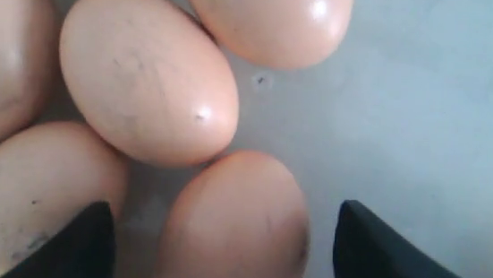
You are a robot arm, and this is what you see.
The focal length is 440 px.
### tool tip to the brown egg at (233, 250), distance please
I estimate 0.5 in.

